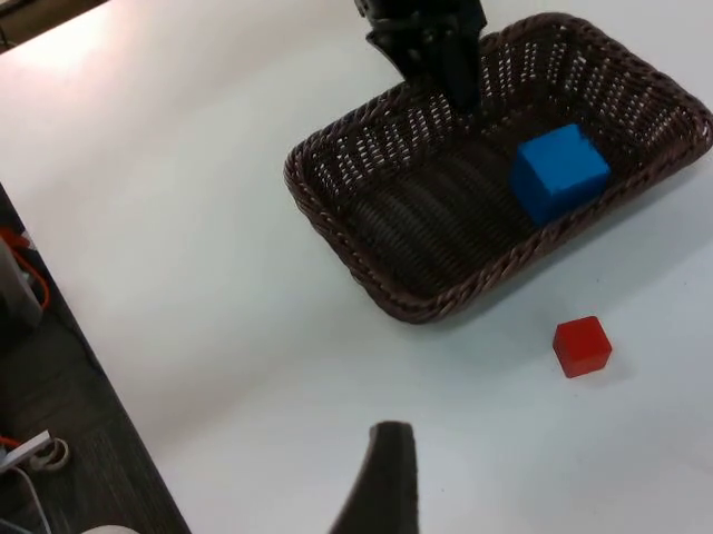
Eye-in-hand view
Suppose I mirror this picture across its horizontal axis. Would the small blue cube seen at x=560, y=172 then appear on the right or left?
right
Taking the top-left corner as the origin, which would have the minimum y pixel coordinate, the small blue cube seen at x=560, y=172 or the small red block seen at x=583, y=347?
the small blue cube
